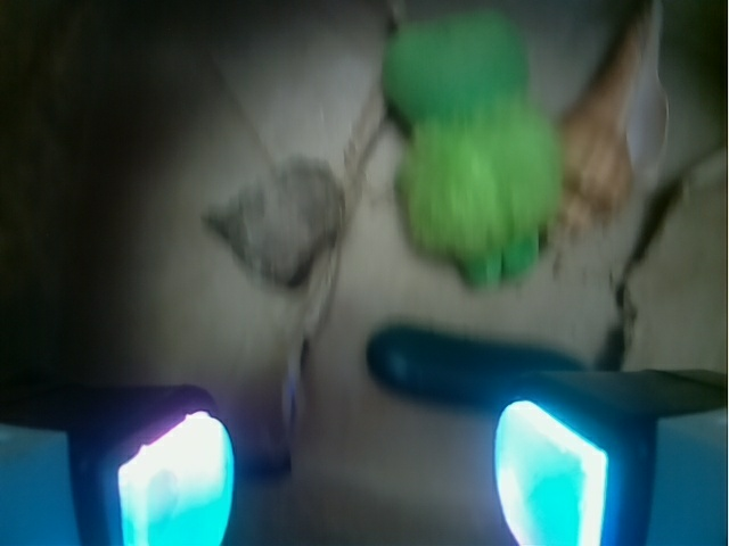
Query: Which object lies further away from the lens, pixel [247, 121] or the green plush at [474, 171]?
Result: Pixel [247, 121].
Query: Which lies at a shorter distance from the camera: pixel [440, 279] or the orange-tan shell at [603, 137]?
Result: The orange-tan shell at [603, 137].
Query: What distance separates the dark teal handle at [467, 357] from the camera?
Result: 111 millimetres.
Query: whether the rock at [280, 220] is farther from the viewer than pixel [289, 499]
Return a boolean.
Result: False
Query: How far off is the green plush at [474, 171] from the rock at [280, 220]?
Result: 47 millimetres.
